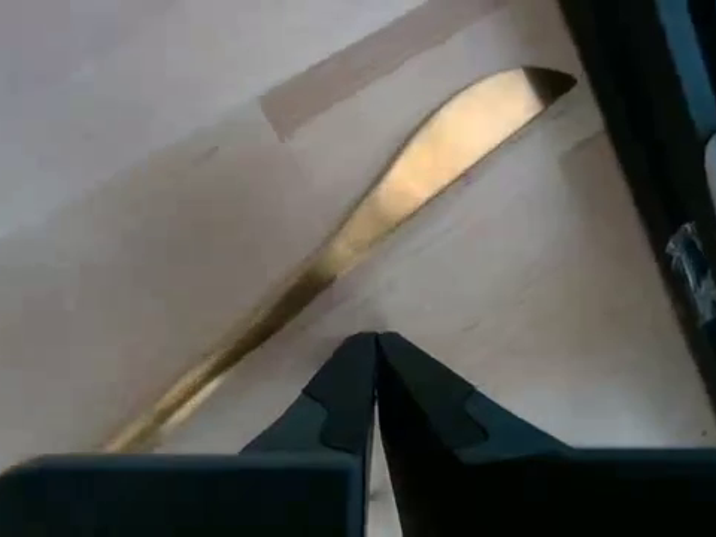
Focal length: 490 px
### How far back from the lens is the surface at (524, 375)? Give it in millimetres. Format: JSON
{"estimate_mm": 117}

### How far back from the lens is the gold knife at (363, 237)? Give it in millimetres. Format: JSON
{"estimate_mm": 103}

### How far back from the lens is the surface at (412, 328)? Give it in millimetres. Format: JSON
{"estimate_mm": 109}

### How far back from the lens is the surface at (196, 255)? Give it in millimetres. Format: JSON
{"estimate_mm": 95}

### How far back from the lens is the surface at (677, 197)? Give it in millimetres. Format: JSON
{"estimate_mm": 111}

